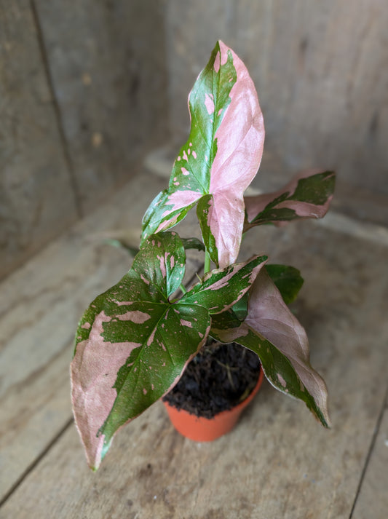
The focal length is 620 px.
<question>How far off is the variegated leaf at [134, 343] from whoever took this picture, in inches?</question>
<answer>11.0 inches</answer>
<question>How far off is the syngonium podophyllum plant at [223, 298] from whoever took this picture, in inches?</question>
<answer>11.6 inches</answer>
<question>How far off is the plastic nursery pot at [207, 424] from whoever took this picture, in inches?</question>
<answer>14.7 inches</answer>
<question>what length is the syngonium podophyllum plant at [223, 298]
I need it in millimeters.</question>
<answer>192 millimeters</answer>
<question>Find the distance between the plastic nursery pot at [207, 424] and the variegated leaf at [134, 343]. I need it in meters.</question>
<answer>0.117 meters</answer>
